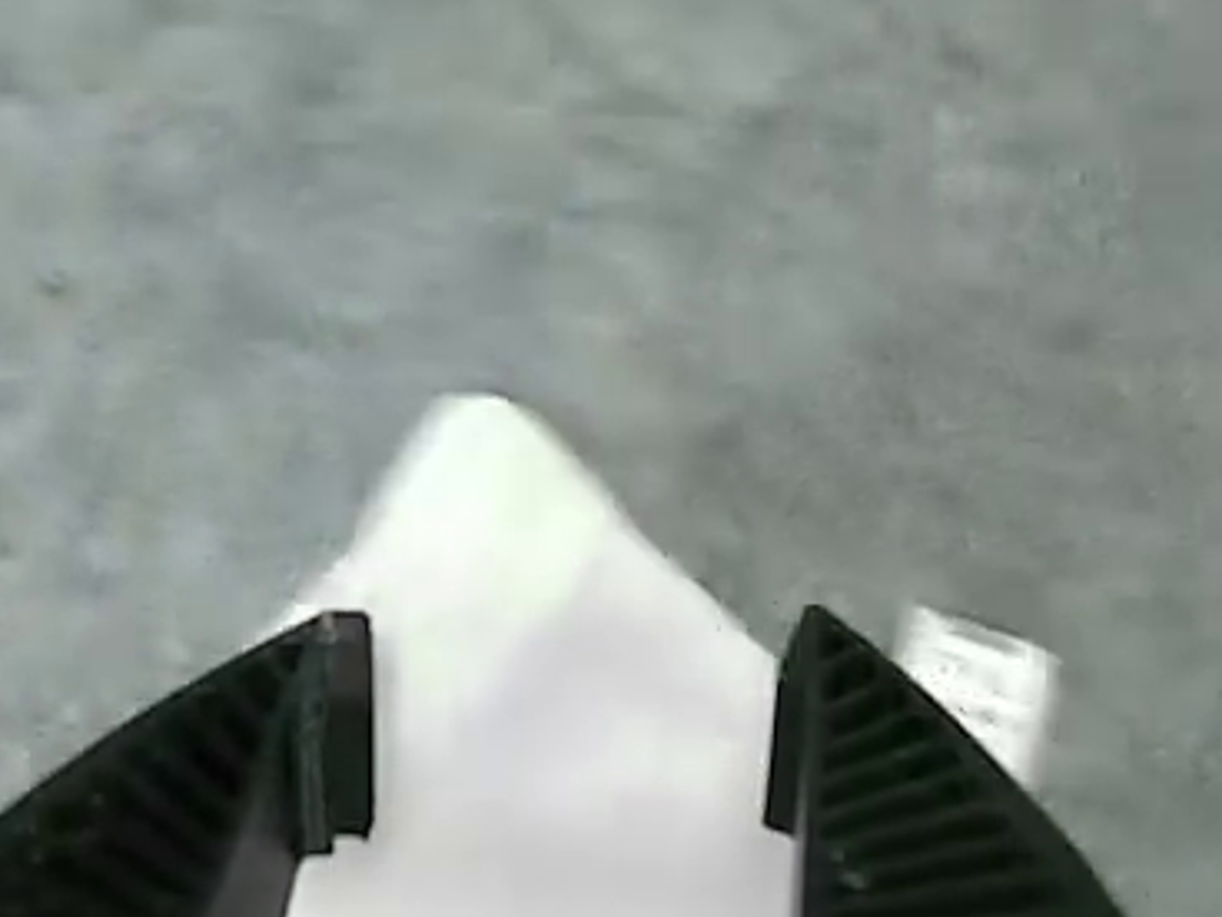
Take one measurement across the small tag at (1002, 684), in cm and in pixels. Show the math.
Physical size ≈ 1.8 cm
Opposite edges: (920, 606), (1047, 728)
Size in the image = √((1047 - 920)² + (728 - 606)²) = 176 px
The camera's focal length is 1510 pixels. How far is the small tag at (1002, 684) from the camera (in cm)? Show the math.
Distance = focal length × physical size / size in the image = 1510 × 1.8 / 176 = 15.4 cm
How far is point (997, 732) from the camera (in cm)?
15.0
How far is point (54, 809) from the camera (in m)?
0.100
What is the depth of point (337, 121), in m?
0.137
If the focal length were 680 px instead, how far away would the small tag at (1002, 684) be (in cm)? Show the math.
Distance = focal length × physical size / size in the image = 680 × 1.8 / 176 = 7.0 cm
